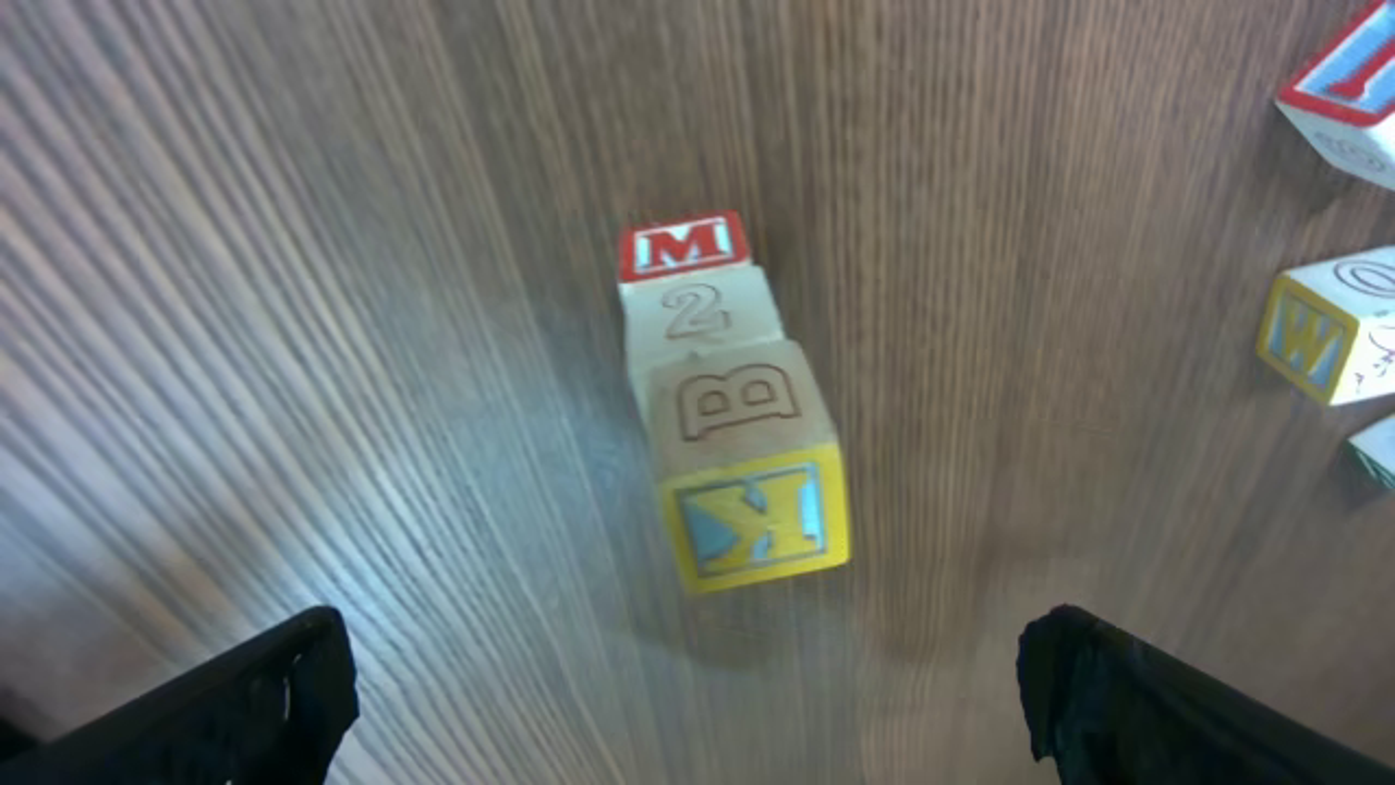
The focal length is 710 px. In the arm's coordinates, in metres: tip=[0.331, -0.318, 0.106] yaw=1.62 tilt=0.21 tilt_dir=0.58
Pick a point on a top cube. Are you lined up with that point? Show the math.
Top cube: at (700, 243)
Going straight down, the gripper lands at: (680, 515)
Error right in the picture ~ 0.012 m
Error up in the picture ~ 0.012 m
Picture right, in the arm's axes = (cos(yaw), sin(yaw)) = (cos(1.62), sin(1.62)) = (-0.049, 0.999)
Picture up, in the arm's axes = (-sin(yaw), cos(yaw)) = (-0.999, -0.049)
Move = error right * picture right + error up * picture up = 0.012 * (-0.049, 0.999) + 0.012 * (-0.999, -0.049) = (-0.013, 0.011) m
Goal = tip + move = (0.331, -0.318) + (-0.013, 0.011) = (0.318, -0.307) m
Distance to move = sqrt((-0.013)**2 + 0.011**2) = 0.017 m
Lined up (within 0.02 m)? 0.017 < 0.02, so yes
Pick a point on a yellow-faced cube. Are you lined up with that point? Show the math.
Yellow-faced cube: at (744, 437)
Going straight down, the gripper lands at: (680, 515)
Error right in the picture ~ 0.012 m
Error up in the picture ~ 0.010 m
Picture right, in the arm's axes = (cos(yaw), sin(yaw)) = (cos(1.62), sin(1.62)) = (-0.049, 0.999)
Picture up, in the arm's axes = (-sin(yaw), cos(yaw)) = (-0.999, -0.049)
Move = error right * picture right + error up * picture up = 0.012 * (-0.049, 0.999) + 0.010 * (-0.999, -0.049) = (-0.011, 0.011) m
Goal = tip + move = (0.331, -0.318) + (-0.011, 0.011) = (0.320, -0.307) m
Distance to move = sqrt((-0.011)**2 + 0.011**2) = 0.016 m
Lined up (within 0.02 m)? 0.016 < 0.02, so yes
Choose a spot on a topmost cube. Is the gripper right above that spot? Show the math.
Topmost cube: at (1339, 94)
Going straight down, the gripper lands at: (680, 515)
Error right in the picture ~ 0.156 m
Error up in the picture ~ 0.044 m
Picture right, in the arm's axes = (cos(yaw), sin(yaw)) = (cos(1.62), sin(1.62)) = (-0.049, 0.999)
Picture up, in the arm's axes = (-sin(yaw), cos(yaw)) = (-0.999, -0.049)
Move = error right * picture right + error up * picture up = 0.156 * (-0.049, 0.999) + 0.044 * (-0.999, -0.049) = (-0.052, 0.154) m
Goal = tip + move = (0.331, -0.318) + (-0.052, 0.154) = (0.279, -0.164) m
Distance to move = sqrt((-0.052)**2 + 0.154**2) = 0.163 m
Lined up (within 0.02 m)? 0.163 >= 0.02, so no
